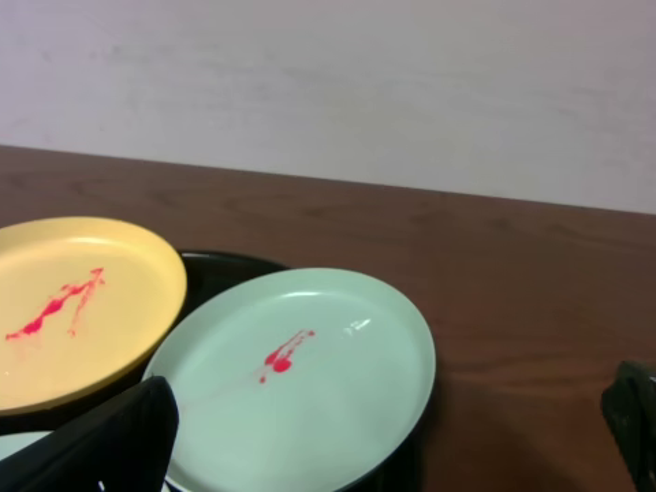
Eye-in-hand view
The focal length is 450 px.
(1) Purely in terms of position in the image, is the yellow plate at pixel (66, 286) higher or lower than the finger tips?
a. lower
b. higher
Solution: b
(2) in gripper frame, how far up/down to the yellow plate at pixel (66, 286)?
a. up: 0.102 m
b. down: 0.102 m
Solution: b
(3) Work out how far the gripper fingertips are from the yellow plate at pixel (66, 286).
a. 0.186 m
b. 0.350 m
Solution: b
